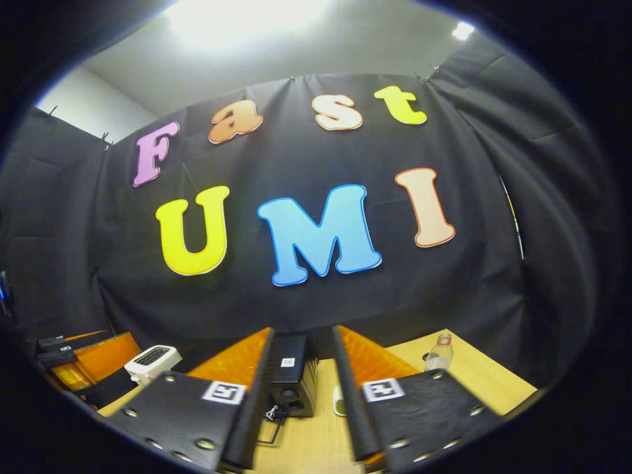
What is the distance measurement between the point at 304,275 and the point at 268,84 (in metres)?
0.97

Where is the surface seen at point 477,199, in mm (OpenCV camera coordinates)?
(620, -166, 619)

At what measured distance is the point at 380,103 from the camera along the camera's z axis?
0.69 m

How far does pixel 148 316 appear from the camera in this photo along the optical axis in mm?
567

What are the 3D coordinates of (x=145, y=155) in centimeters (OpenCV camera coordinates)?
(-75.0, -42.7, 64.1)

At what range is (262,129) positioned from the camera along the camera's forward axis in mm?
670

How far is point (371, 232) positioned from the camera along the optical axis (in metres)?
0.63

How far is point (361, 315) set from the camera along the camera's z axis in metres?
0.61

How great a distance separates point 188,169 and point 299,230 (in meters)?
0.50

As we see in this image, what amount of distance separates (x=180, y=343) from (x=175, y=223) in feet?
1.72

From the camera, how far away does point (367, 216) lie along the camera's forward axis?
2.069ft

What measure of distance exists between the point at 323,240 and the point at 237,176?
1.237 feet

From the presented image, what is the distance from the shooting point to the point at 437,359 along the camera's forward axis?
0.31m

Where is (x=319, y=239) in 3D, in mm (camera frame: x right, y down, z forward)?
(11, 10, 619)

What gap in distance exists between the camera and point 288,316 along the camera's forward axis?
1.998 ft

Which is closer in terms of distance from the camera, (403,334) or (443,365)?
(443,365)

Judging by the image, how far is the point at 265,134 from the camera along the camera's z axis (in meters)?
0.67

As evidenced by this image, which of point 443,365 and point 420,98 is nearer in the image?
point 443,365

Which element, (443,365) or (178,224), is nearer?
(443,365)

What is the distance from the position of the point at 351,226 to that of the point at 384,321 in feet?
1.18

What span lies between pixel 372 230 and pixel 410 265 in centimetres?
17.7
